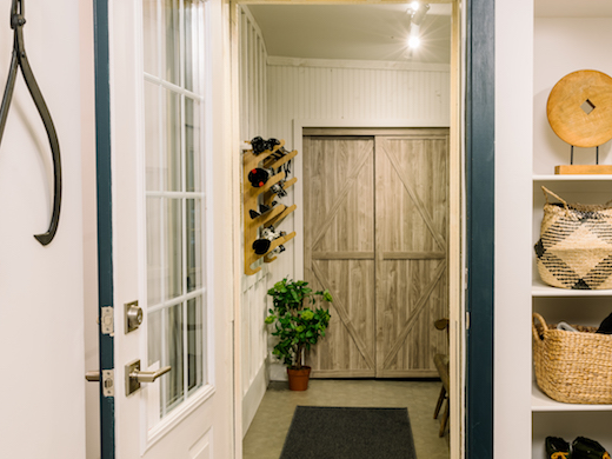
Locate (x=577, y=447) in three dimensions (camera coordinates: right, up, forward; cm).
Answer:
(110, -88, 235)

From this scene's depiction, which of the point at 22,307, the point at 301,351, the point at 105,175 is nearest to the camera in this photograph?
the point at 22,307

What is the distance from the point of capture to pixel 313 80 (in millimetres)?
4813

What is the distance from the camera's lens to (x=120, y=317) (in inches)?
57.8

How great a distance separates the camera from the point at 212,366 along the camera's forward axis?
199 centimetres

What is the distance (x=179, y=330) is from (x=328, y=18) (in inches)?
101

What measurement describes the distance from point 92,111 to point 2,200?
99cm

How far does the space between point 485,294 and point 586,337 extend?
0.47 meters

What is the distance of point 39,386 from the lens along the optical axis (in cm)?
126

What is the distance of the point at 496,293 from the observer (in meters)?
2.01

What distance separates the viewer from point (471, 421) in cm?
199

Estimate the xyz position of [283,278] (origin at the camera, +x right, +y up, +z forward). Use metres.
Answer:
(-0.16, -0.38, 4.82)

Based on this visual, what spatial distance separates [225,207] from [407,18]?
209 centimetres

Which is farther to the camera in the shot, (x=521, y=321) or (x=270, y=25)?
(x=270, y=25)

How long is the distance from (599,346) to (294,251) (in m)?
3.05

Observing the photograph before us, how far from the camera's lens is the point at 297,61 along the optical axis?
477 cm

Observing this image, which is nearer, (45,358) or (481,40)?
(45,358)

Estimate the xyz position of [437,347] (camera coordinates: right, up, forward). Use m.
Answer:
(1.04, -0.93, 4.75)

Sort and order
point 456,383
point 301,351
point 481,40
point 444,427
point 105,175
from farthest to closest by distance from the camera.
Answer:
point 301,351 > point 444,427 > point 456,383 > point 481,40 > point 105,175

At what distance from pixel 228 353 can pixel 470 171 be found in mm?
1288

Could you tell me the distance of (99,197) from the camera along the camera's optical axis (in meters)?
1.43

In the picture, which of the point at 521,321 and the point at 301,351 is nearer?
the point at 521,321

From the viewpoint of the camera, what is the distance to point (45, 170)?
4.19ft
